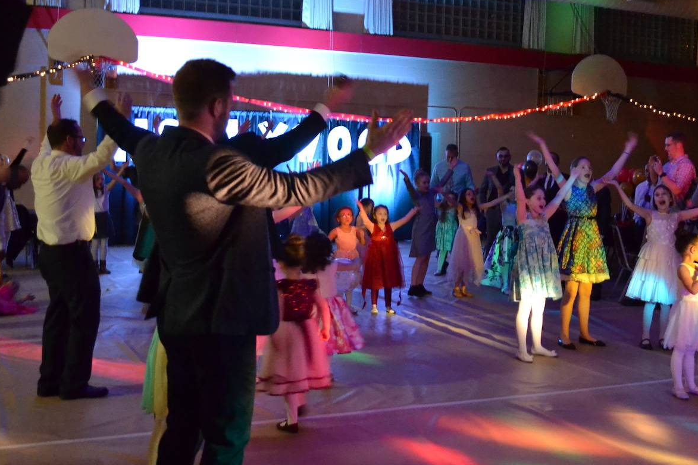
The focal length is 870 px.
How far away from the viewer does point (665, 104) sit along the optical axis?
16088mm

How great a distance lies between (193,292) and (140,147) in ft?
1.66

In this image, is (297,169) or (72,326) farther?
(297,169)

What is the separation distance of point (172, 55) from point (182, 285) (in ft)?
35.6

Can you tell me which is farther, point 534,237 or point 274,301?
point 534,237

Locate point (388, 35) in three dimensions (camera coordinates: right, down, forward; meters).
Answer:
(0.65, -3.21, 14.06)

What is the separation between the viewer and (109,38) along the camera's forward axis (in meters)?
7.22

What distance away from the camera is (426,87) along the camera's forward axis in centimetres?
1451

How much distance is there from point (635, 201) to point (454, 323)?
3.65 metres

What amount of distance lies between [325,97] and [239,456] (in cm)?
129

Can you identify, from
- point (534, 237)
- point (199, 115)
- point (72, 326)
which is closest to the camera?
point (199, 115)

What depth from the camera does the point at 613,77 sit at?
1113 cm

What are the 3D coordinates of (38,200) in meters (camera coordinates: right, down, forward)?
(-1.73, -0.18, 5.02)

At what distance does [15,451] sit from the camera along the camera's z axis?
4.26 meters

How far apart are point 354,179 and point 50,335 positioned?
3.32 meters

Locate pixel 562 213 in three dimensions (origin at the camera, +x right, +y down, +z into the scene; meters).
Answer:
(2.47, -0.22, 9.90)

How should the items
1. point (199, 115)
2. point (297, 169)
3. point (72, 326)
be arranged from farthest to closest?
point (297, 169) > point (72, 326) > point (199, 115)

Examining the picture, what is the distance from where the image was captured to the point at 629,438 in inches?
176

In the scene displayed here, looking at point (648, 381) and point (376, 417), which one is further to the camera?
point (648, 381)

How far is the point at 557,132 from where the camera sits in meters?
15.5

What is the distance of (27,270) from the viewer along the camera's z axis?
1102 centimetres

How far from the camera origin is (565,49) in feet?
50.2

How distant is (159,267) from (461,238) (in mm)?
6657
